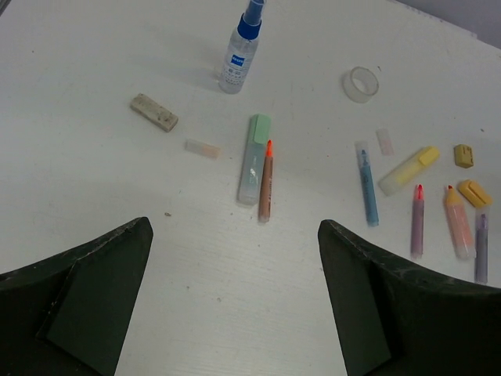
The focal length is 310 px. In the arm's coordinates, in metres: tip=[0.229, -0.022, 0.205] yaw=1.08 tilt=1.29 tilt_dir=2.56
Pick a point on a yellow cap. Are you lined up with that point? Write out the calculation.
Yellow cap: pixel (470, 188)
Spot straight below the gripper: (187, 273)
Offset right in the image ≈ 0.392 m
Offset up in the image ≈ 0.129 m
Image right, in the arm's axes = (cos(yaw), sin(yaw)) = (cos(1.08), sin(1.08)) = (0.471, 0.882)
Image up, in the arm's axes = (-sin(yaw), cos(yaw)) = (-0.882, 0.471)
Move = offset right · image right + offset up · image up = 0.392 · (0.471, 0.882) + 0.129 · (-0.882, 0.471) = (0.071, 0.407) m
Goal = tip + move = (0.229, -0.022) + (0.071, 0.407) = (0.300, 0.385) m
Length of the move = √(0.071² + 0.407²) = 0.413 m
Lined up (within 0.02 m)? 0.413 ≥ 0.02, so no
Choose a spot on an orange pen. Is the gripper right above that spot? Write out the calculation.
Orange pen: pixel (264, 199)
Spot straight below the gripper: (187, 273)
Offset right in the image ≈ 0.081 m
Offset up in the image ≈ 0.085 m
Image right, in the arm's axes = (cos(yaw), sin(yaw)) = (cos(1.08), sin(1.08)) = (0.471, 0.882)
Image up, in the arm's axes = (-sin(yaw), cos(yaw)) = (-0.882, 0.471)
Move = offset right · image right + offset up · image up = 0.081 · (0.471, 0.882) + 0.085 · (-0.882, 0.471) = (-0.037, 0.111) m
Goal = tip + move = (0.229, -0.022) + (-0.037, 0.111) = (0.192, 0.089) m
Length of the move = √((-0.037)² + 0.111²) = 0.117 m
Lined up (within 0.02 m)? 0.117 ≥ 0.02, so no
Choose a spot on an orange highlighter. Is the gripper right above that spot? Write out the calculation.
Orange highlighter: pixel (463, 242)
Spot straight below the gripper: (187, 273)
Offset right in the image ≈ 0.363 m
Offset up in the image ≈ 0.050 m
Image right, in the arm's axes = (cos(yaw), sin(yaw)) = (cos(1.08), sin(1.08)) = (0.471, 0.882)
Image up, in the arm's axes = (-sin(yaw), cos(yaw)) = (-0.882, 0.471)
Move = offset right · image right + offset up · image up = 0.363 · (0.471, 0.882) + 0.050 · (-0.882, 0.471) = (0.127, 0.344) m
Goal = tip + move = (0.229, -0.022) + (0.127, 0.344) = (0.356, 0.322) m
Length of the move = √(0.127² + 0.344²) = 0.367 m
Lined up (within 0.02 m)? 0.367 ≥ 0.02, so no
